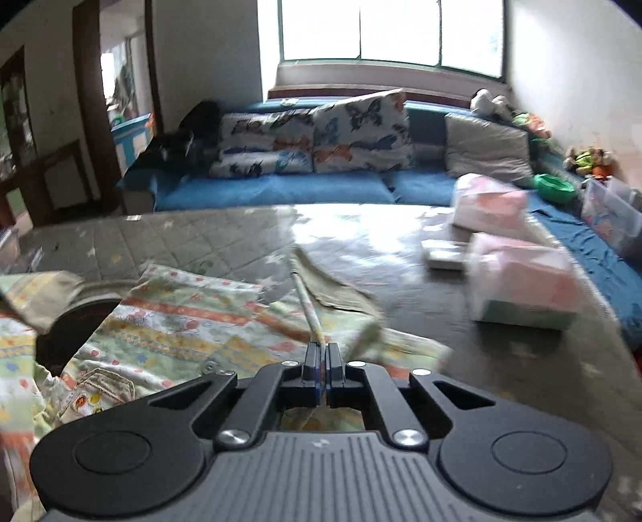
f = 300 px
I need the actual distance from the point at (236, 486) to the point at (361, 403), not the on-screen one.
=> ~0.057 m
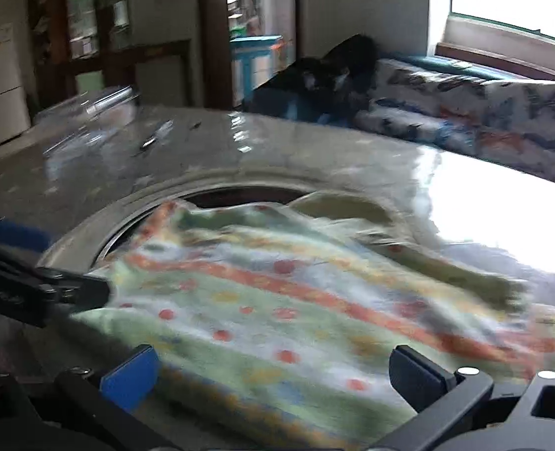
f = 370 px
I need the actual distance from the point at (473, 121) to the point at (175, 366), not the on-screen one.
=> ~1.788 m
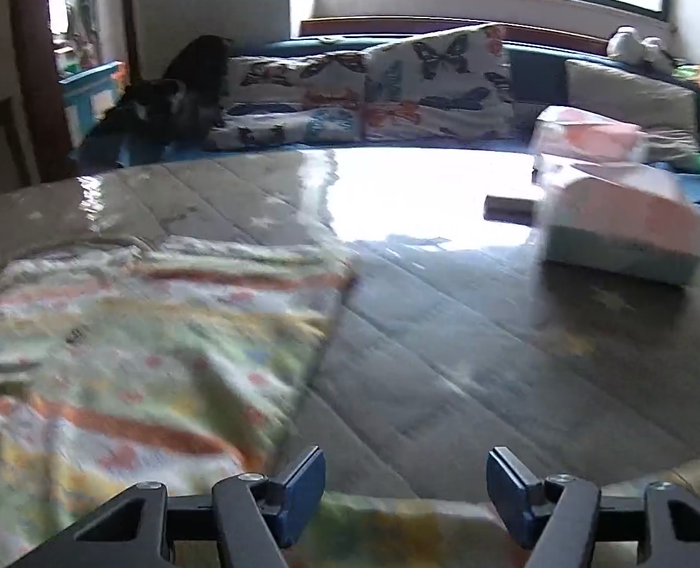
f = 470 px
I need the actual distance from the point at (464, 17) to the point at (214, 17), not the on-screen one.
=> ~1.311 m
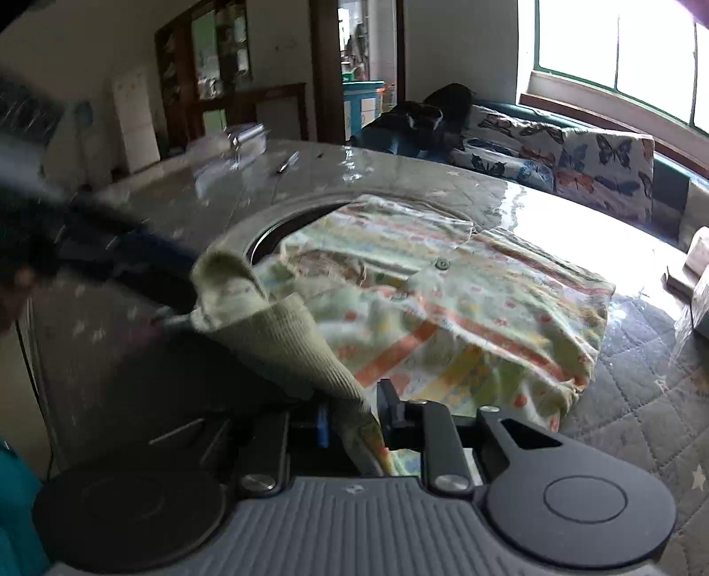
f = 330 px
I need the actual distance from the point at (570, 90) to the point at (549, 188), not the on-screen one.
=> ~1.231 m
